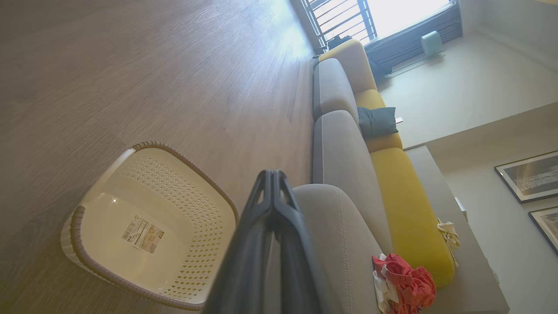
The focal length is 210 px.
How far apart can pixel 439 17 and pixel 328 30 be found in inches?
58.46

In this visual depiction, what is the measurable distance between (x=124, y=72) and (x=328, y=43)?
306.0 cm

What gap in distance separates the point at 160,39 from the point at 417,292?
1051 mm

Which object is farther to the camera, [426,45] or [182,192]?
[426,45]

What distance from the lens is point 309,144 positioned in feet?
5.345

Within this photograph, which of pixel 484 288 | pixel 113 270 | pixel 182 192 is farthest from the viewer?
pixel 484 288

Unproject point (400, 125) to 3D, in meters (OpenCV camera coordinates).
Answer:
(1.406, -0.289, 2.395)

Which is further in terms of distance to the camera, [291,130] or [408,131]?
[408,131]

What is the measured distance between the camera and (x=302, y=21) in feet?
10.015

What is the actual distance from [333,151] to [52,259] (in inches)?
52.97

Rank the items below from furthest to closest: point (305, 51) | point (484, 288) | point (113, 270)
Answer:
point (305, 51), point (484, 288), point (113, 270)

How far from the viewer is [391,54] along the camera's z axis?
312.7 cm

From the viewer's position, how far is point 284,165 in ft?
3.849

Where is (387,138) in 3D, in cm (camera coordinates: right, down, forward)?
(102.0, -11.0, 195.7)

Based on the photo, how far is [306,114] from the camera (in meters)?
1.801

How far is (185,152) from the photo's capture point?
2.033 ft

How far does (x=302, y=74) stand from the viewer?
215.4 centimetres

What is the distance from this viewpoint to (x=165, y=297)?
33.7 centimetres

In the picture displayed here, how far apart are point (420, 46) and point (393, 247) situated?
300.4 cm

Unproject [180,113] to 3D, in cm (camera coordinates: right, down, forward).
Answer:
(-29.9, -11.6, 65.5)

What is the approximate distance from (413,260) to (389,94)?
88.86 inches

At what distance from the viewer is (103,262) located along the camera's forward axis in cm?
37.3
